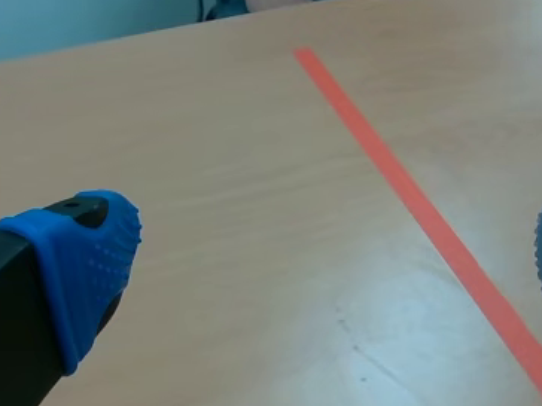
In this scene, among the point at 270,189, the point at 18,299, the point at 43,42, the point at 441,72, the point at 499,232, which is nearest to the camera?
the point at 18,299

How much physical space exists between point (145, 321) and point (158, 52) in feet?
1.064

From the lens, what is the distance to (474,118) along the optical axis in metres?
0.511

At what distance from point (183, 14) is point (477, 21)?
68.1cm

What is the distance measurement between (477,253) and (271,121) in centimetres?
21.1

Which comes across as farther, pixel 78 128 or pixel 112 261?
pixel 78 128

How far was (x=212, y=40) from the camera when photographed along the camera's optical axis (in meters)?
0.616

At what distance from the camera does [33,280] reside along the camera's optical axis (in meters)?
0.092

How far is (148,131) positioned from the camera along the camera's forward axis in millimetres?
511

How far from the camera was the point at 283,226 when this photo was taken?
16.91 inches

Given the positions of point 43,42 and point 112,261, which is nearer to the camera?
point 112,261

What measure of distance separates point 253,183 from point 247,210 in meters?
0.029

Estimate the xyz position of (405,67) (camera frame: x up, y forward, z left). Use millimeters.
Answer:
(134, 570, -133)

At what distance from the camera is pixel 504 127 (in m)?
0.502

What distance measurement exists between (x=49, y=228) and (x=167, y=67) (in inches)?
20.11

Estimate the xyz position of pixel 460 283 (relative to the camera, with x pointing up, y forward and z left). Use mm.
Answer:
(-54, 388, -127)

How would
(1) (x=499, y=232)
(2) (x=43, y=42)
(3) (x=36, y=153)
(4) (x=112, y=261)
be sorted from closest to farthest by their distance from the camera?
1. (4) (x=112, y=261)
2. (1) (x=499, y=232)
3. (3) (x=36, y=153)
4. (2) (x=43, y=42)

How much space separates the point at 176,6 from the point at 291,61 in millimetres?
633

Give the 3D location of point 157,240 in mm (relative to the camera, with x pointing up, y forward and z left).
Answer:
(-27, 425, 81)

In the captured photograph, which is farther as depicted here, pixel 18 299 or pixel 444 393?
pixel 444 393

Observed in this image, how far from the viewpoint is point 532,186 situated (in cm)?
45.0

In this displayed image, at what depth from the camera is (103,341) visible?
0.368 meters

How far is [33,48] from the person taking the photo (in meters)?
1.019
